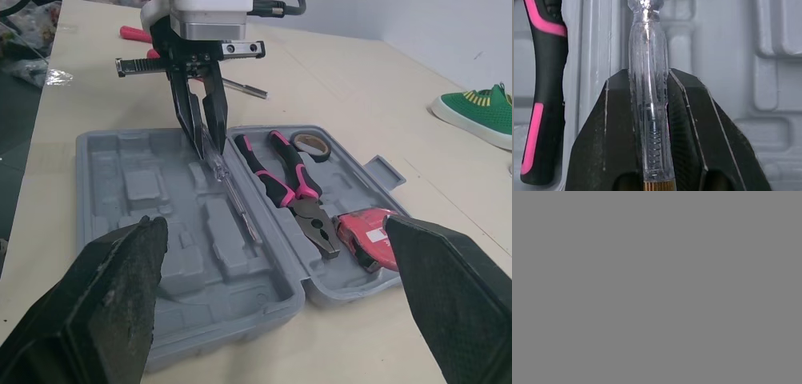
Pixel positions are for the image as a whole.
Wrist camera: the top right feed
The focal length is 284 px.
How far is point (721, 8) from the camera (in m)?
0.12
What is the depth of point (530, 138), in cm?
10.4
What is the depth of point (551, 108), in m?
0.10
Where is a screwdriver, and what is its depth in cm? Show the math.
Location: (645, 30)
Endpoints: (629, 47), (667, 45)
Span in the image = sqrt((667 - 629)^2 + (47 - 45)^2) = 38 px
True span ≈ 1.3 cm
Depth = focal length * true span / span in the image = 284 * 1.3 / 38 = 9.7 cm
